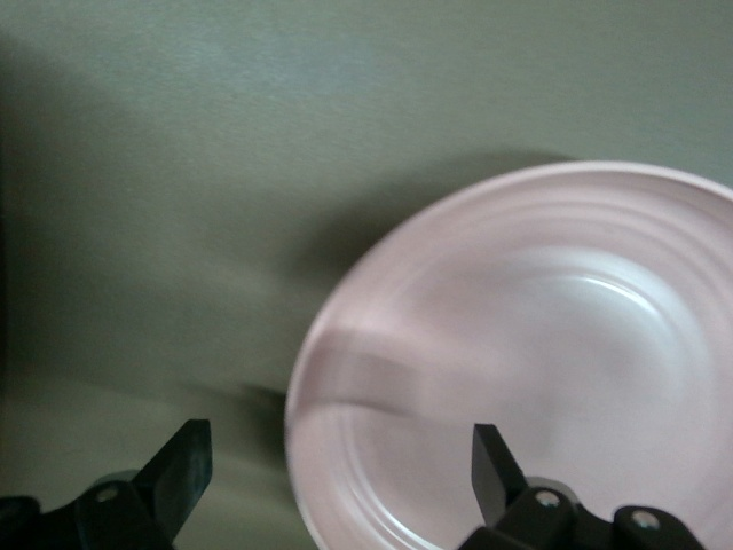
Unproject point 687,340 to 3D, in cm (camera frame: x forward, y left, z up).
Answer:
(16.7, -12.1, -2.3)

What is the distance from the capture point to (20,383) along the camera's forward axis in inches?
6.90

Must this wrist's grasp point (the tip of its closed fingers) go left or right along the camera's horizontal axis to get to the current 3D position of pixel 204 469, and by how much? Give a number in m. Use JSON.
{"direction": "left", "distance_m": 0.045}

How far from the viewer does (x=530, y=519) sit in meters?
0.10

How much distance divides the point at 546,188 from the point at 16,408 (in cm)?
22.0

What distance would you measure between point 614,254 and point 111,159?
0.18 m

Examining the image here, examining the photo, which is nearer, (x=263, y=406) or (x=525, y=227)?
(x=525, y=227)

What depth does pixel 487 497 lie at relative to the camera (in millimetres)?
130

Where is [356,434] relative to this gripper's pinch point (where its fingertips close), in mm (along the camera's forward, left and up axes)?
(12, -5, 1)

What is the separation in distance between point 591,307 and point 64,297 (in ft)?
0.65

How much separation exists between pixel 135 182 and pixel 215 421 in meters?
0.10

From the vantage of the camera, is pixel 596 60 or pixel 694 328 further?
pixel 694 328

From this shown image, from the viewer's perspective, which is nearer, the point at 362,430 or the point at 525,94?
the point at 525,94

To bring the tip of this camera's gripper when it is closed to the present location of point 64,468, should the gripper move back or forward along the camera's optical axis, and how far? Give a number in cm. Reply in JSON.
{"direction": "forward", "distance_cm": 2.0}

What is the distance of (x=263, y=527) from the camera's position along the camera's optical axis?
0.627 feet

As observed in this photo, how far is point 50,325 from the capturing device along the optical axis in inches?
6.66

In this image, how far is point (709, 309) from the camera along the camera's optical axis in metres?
0.16

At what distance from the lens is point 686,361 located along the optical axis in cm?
16.9

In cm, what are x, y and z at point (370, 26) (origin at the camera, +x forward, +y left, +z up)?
(14.3, 0.0, 8.2)

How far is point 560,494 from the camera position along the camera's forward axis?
0.11 m

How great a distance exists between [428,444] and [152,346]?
11.5 cm

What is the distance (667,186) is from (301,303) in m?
0.13

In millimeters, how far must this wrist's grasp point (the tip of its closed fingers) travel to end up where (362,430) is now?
15

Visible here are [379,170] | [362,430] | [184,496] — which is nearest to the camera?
[184,496]

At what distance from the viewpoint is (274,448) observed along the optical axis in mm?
182

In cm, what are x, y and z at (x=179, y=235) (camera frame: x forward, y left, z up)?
(16.0, 6.9, 1.6)

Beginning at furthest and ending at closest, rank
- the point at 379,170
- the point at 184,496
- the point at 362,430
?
the point at 362,430 → the point at 379,170 → the point at 184,496
